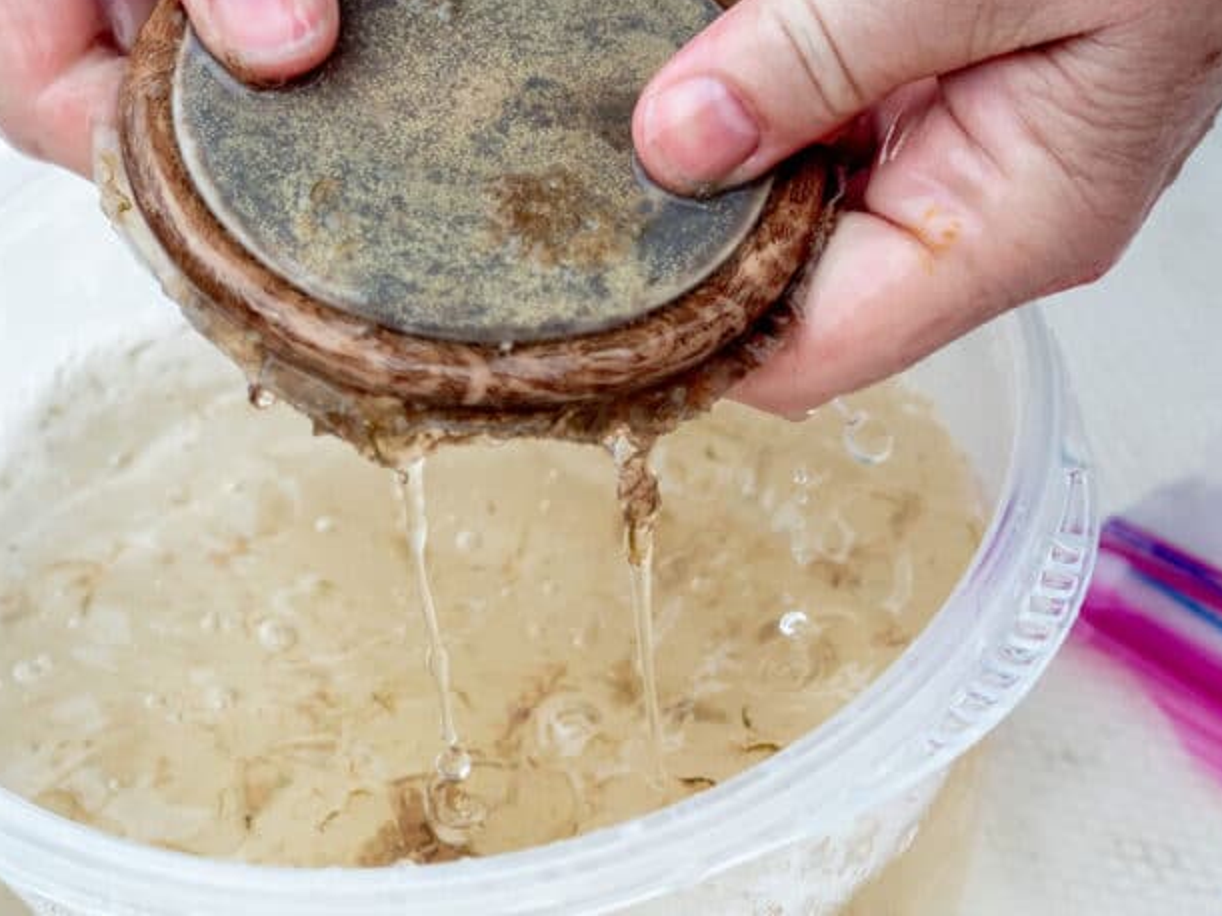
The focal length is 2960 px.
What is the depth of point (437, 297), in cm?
35.0
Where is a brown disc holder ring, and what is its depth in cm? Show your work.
Location: (435, 369)
Endpoints: (109, 209), (791, 321)
Size in the image = sqrt((791 - 109)^2 + (321 - 209)^2) = 691 px
Physical size: about 8.2 cm
Depth = focal length * physical size / size in the image = 2960 * 8.2 / 691 = 35.1 cm
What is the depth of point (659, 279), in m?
0.354
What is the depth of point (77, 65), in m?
0.404
